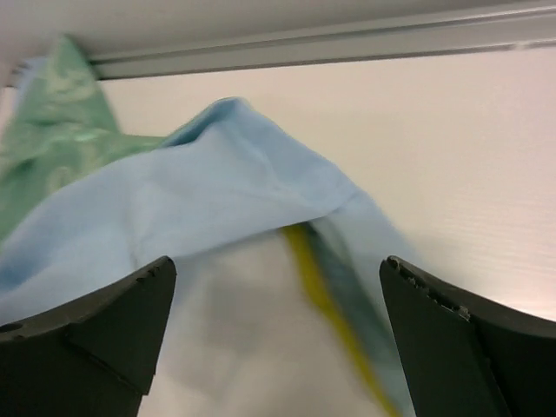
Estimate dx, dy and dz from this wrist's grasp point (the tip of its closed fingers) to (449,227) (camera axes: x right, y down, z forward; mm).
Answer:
(123, -11, 96)

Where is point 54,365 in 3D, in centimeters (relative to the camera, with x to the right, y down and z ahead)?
(-4.7, 3.2, 6.9)

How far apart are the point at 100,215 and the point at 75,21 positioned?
33.1 centimetres

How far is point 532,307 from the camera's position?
0.703 ft

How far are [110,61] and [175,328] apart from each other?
39.3 cm

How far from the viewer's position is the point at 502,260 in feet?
0.75

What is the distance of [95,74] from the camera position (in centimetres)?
47.9

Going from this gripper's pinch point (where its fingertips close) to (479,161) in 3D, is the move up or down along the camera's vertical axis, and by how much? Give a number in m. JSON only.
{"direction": "up", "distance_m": 0.060}

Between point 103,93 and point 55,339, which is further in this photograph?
point 103,93

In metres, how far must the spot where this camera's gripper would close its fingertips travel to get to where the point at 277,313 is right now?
0.14

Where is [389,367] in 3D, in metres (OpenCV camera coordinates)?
(0.073, 0.106, 0.229)

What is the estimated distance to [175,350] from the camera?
0.998 ft

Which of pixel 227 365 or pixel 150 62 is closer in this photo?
pixel 227 365

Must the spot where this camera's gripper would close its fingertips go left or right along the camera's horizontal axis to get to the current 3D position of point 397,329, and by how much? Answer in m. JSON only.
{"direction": "right", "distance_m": 0.046}

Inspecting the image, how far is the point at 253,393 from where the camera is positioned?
269mm

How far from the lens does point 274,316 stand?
278 mm

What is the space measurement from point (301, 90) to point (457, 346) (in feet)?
0.94

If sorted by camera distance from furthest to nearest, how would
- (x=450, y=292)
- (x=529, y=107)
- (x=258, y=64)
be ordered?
(x=258, y=64) > (x=529, y=107) > (x=450, y=292)

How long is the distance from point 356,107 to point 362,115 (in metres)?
0.01

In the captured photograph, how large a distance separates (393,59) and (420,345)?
0.873ft

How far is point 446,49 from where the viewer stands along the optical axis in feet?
0.94

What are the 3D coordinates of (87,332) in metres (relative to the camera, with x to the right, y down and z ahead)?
(-0.047, 0.029, 0.081)

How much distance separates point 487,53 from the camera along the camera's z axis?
10.58 inches

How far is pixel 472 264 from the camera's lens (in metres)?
0.23

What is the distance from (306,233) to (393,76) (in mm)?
157

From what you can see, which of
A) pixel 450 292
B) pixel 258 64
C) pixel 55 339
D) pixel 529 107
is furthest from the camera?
pixel 258 64

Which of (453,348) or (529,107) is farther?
(529,107)
